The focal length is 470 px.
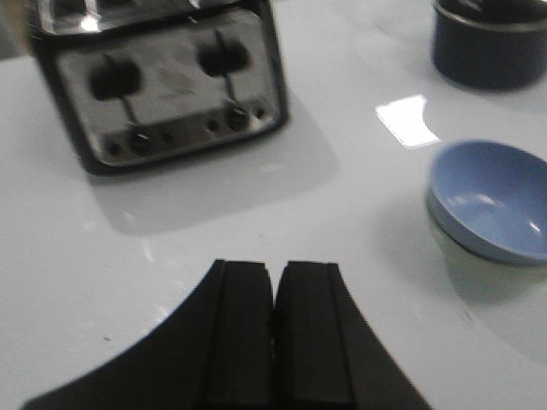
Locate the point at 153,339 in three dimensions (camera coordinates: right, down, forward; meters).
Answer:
(-0.020, 0.023, 0.082)

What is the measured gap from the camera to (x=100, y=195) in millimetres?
559

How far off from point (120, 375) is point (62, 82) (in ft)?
1.530

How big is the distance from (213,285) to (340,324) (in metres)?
0.029

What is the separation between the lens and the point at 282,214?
1.683ft

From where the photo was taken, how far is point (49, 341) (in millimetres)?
426

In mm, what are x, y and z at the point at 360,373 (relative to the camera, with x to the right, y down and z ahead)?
(14, 27, 79)

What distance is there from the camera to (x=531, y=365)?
376 mm

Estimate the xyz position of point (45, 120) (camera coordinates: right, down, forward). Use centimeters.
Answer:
(-32.6, -12.2, 68.4)

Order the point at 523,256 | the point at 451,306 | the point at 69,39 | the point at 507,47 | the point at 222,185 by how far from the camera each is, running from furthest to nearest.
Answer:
the point at 507,47
the point at 222,185
the point at 69,39
the point at 451,306
the point at 523,256

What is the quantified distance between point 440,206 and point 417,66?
15.40 inches

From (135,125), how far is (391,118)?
1.066ft

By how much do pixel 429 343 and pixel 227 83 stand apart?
335 mm

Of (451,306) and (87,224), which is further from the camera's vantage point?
(87,224)

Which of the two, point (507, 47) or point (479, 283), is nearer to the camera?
point (479, 283)

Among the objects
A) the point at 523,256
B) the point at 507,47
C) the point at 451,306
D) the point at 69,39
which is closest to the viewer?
the point at 523,256

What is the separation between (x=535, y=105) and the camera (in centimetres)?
61.4

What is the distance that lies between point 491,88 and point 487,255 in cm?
36.0

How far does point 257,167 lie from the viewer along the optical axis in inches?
22.46

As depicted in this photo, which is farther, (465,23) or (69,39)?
(465,23)

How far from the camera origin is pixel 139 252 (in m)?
0.490

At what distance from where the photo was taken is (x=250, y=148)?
59.8 cm

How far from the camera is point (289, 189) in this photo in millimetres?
540
